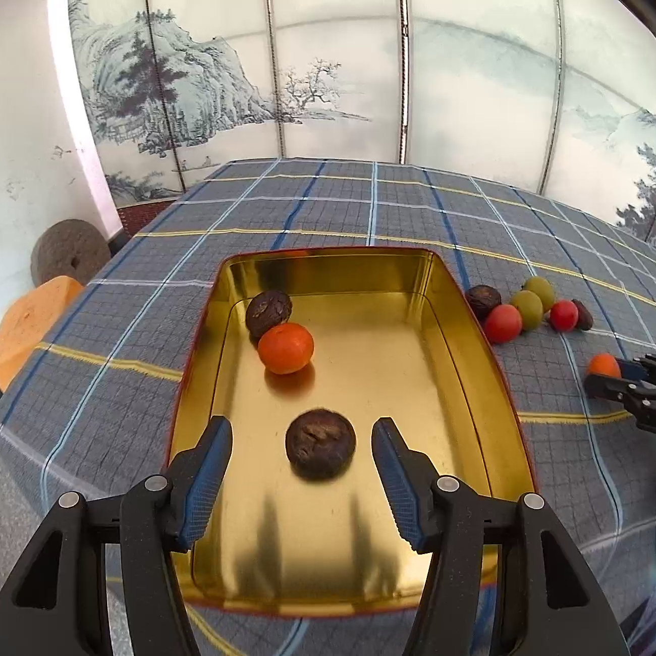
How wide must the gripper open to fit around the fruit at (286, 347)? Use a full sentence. To grasp the fruit at (286, 347), the gripper must open about 4 centimeters.
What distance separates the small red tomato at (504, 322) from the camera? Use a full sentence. The depth of the small red tomato at (504, 322) is 21 centimeters.
